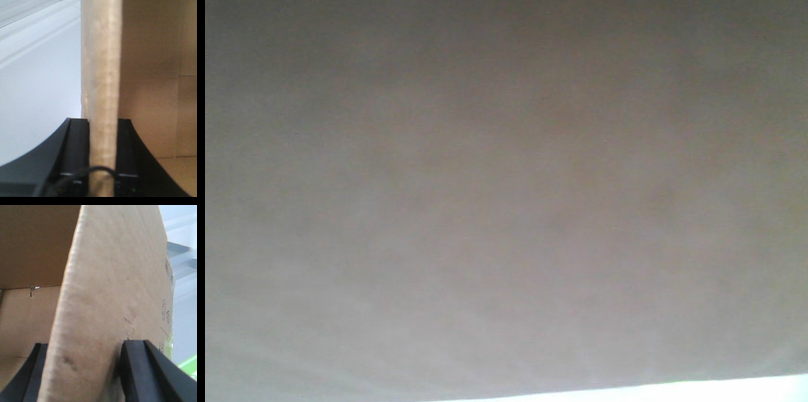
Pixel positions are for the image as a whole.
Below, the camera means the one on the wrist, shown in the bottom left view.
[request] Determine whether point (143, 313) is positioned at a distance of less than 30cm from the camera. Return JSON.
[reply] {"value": true}
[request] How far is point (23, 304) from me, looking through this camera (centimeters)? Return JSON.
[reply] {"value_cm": 40}
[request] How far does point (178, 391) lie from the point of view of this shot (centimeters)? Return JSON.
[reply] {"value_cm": 7}
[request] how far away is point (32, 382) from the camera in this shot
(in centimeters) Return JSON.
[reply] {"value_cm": 8}
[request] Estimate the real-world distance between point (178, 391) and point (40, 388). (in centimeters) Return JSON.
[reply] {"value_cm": 4}
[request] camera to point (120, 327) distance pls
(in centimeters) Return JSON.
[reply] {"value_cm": 12}
